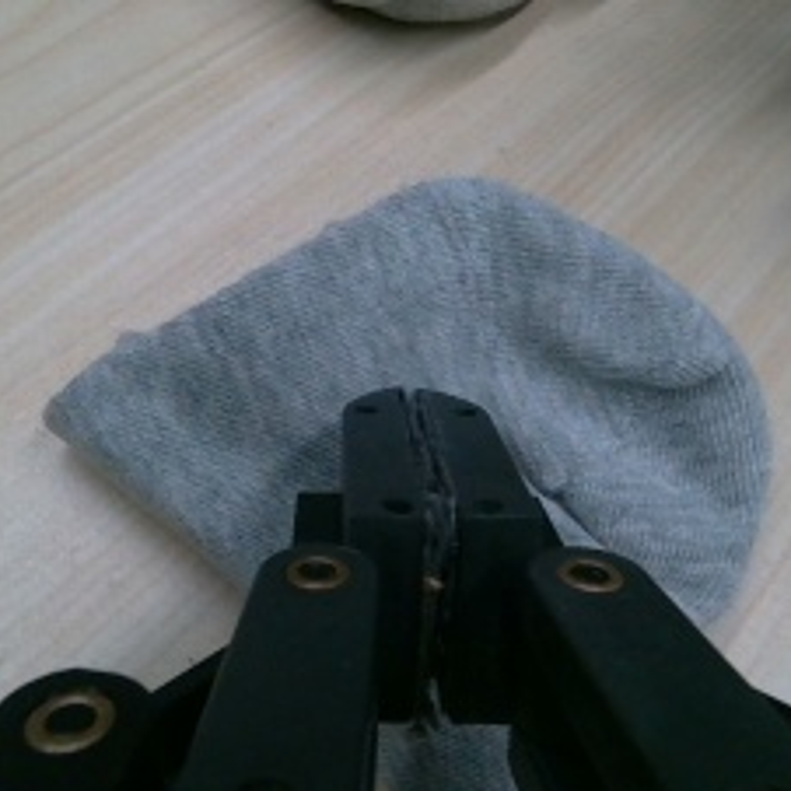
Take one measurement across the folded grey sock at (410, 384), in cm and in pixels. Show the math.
Actual span ≈ 8.9 cm
Edge pixels: (104, 359), (759, 414)
Span in pixels = √((759 - 104)² + (414 - 359)²) = 657 px
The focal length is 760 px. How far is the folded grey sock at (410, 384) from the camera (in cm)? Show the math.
Distance = focal length · actual span / span in pixels = 760 · 8.9 / 657 = 10.3 cm
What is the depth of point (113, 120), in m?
0.151
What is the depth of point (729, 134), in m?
0.163
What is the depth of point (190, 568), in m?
0.101
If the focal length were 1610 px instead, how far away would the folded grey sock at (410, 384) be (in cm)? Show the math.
Distance = focal length · actual span / span in pixels = 1610 · 8.9 / 657 = 21.8 cm
